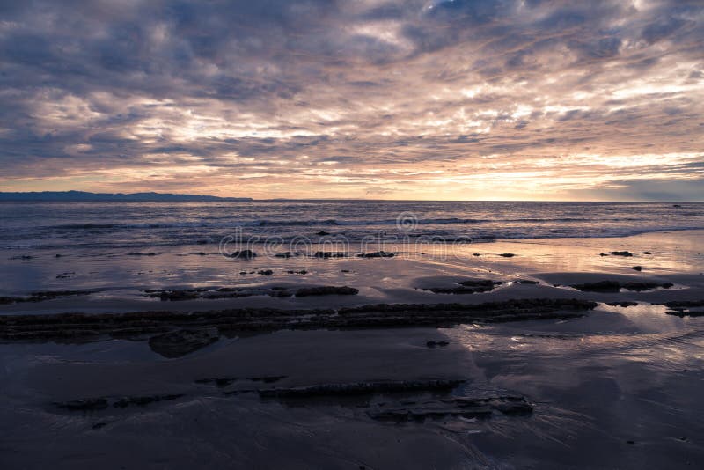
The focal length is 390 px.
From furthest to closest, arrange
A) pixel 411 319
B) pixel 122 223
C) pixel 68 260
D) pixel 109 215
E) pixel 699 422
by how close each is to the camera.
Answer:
pixel 109 215, pixel 122 223, pixel 68 260, pixel 411 319, pixel 699 422

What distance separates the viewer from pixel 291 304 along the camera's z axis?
424 inches

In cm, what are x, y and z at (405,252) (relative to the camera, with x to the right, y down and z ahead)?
(289, 93, 2142)

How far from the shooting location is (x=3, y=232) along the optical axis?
98.2 ft

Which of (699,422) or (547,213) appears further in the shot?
(547,213)

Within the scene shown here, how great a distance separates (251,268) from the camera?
16234 mm

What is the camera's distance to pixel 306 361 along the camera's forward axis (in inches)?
272

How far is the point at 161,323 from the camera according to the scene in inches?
351

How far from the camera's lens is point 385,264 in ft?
56.4

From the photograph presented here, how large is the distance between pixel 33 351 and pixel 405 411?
688cm

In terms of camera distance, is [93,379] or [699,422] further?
[93,379]

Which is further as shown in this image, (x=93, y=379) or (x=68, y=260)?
(x=68, y=260)

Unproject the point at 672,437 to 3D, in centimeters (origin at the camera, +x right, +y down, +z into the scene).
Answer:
(378, 239, 464)

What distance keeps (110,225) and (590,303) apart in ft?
133

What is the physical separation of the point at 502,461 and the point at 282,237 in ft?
91.7

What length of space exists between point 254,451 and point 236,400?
3.93ft

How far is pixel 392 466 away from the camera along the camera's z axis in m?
4.23

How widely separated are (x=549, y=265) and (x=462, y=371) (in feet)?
41.8

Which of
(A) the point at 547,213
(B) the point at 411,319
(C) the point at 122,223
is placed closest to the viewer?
(B) the point at 411,319

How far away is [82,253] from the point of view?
20312 millimetres

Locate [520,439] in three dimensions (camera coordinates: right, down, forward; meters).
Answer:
(1.98, 2.41, 4.64)

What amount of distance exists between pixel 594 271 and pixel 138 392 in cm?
1613

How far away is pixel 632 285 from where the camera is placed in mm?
12562
